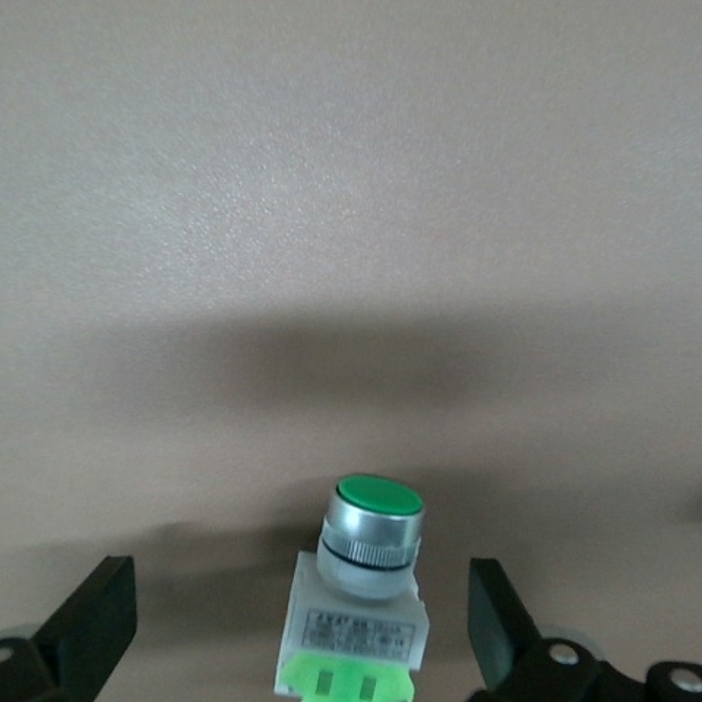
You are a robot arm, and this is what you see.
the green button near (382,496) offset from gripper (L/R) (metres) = 0.023 to the right
